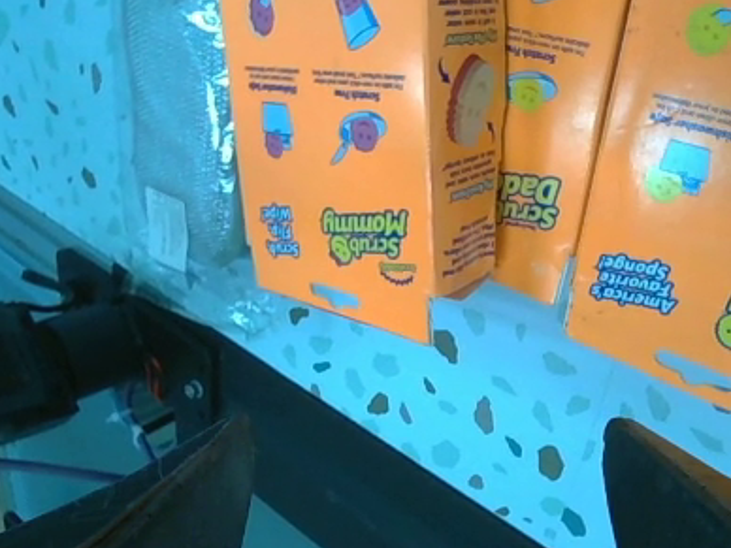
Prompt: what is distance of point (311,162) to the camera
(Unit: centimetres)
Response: 27.8 centimetres

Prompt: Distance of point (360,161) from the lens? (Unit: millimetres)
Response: 260 millimetres

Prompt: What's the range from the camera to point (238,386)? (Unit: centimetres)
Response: 51.2 centimetres

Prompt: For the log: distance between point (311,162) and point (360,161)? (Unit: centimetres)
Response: 2.5 centimetres

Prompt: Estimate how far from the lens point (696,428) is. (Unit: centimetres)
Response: 28.8 centimetres

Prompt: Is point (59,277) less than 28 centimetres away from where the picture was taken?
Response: No

